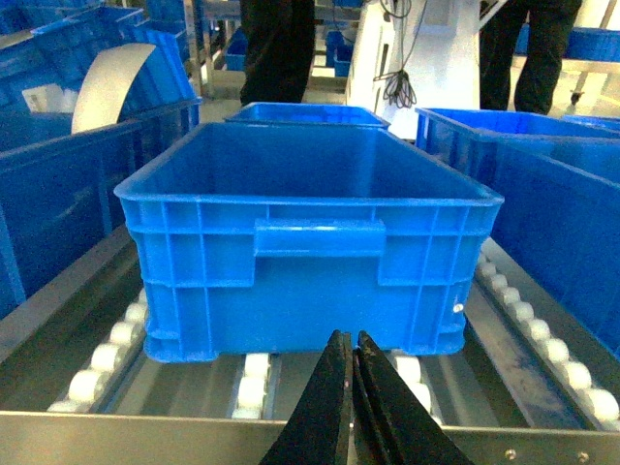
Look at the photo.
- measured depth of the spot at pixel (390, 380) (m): 0.082
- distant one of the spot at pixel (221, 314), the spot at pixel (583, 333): spot at pixel (583, 333)
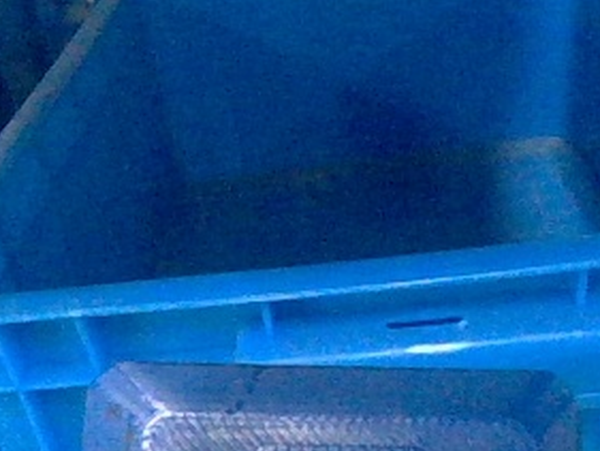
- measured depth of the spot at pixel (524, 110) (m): 0.651
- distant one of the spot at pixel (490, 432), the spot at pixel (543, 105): spot at pixel (543, 105)
